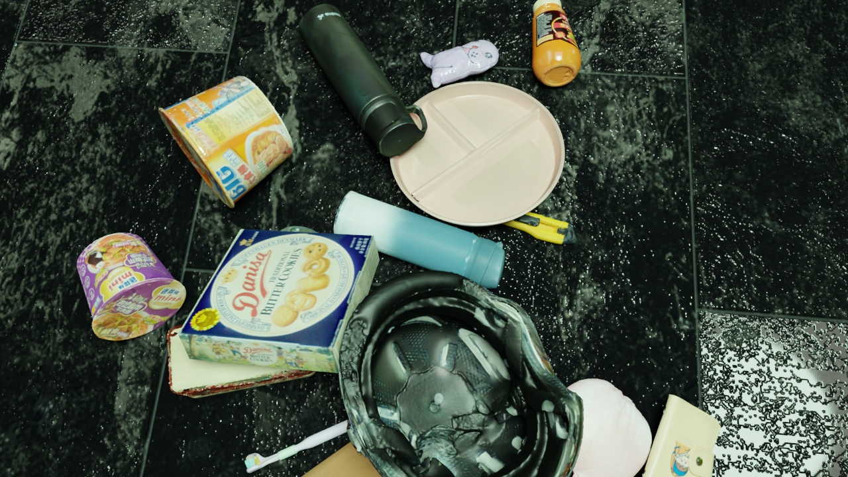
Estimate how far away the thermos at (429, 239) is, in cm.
77.4
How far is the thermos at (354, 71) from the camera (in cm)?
83.0
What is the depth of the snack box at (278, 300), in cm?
71.0
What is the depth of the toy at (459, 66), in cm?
86.4
